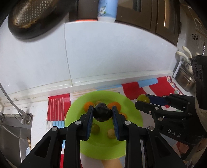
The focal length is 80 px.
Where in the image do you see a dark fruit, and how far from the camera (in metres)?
[102, 112], 0.104 metres

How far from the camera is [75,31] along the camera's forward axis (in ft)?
0.524

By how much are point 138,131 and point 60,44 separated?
0.795ft

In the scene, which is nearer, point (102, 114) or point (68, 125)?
point (102, 114)

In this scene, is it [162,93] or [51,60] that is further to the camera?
[162,93]

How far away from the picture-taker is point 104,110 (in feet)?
0.344

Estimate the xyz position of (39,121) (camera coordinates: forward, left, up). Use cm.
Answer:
(18.5, 20.8, -11.2)

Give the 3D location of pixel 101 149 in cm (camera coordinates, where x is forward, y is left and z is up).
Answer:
(14.3, 0.2, -14.6)

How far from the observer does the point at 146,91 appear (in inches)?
12.47

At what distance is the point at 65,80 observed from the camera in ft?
0.825

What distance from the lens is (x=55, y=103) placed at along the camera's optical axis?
0.230m

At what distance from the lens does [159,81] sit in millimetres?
371

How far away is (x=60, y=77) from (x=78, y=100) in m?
0.097

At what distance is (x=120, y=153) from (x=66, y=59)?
0.940 ft

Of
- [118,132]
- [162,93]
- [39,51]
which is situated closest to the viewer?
[118,132]

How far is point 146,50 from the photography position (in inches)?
10.34

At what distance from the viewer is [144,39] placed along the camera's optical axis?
0.226 meters

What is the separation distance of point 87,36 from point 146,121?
0.311 m
